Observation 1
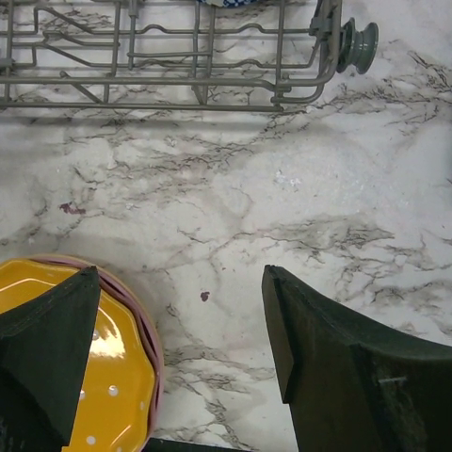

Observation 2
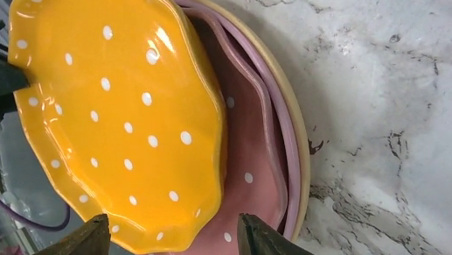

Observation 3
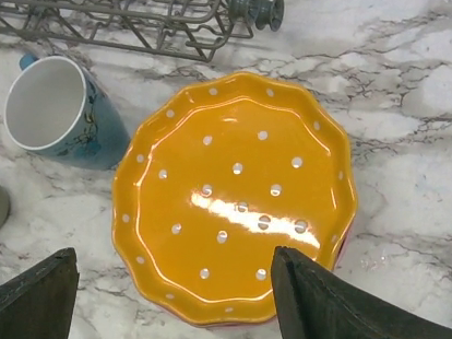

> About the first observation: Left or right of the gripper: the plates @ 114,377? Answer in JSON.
{"value": "left"}
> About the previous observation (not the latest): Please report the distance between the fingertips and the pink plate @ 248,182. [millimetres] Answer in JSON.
{"value_mm": 59}
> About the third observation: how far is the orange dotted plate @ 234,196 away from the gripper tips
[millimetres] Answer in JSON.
{"value_mm": 192}
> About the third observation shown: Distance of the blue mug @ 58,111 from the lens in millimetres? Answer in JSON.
{"value_mm": 395}
